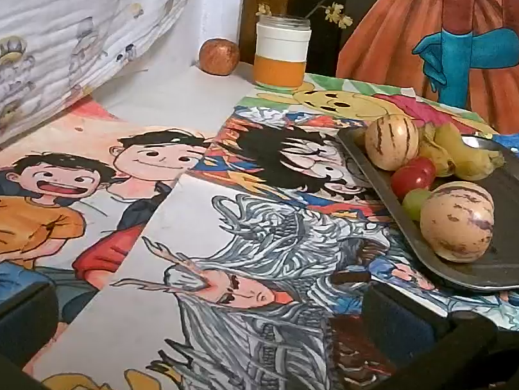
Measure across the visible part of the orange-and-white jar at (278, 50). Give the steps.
True size ≈ 7.6 cm
Edges: (256, 49), (307, 53)
Size in pixels = √((307 − 256)² + (53 − 49)²) = 51 px
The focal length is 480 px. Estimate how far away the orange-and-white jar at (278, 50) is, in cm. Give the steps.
Distance from the camera = focal length × true size / size in pixels = 480 × 7.6 / 51 = 71.5 cm
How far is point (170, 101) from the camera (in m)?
0.565
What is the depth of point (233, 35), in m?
0.792
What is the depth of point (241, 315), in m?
0.207
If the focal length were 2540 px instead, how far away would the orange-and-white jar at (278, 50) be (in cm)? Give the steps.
Distance from the camera = focal length × true size / size in pixels = 2540 × 7.6 / 51 = 378.5 cm
